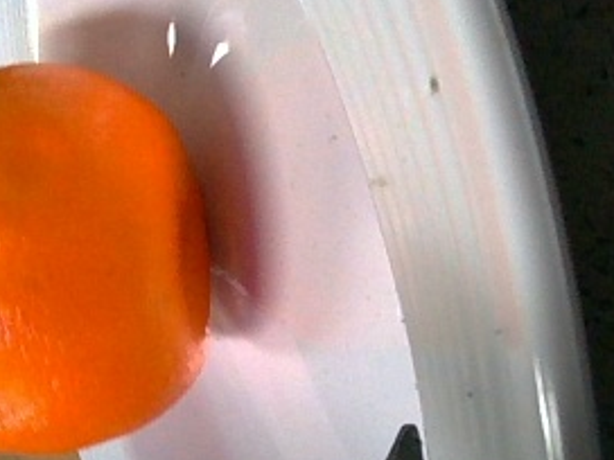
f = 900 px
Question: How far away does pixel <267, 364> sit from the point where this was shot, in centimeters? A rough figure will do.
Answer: 18 centimeters

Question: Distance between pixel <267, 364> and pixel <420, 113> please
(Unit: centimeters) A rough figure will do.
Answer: 12 centimeters

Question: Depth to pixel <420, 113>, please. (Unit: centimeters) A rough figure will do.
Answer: 6 centimeters

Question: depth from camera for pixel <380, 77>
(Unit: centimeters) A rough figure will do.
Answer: 7 centimeters

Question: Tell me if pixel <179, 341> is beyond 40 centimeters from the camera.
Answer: Nope

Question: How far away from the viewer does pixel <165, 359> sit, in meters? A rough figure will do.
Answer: 0.15 meters

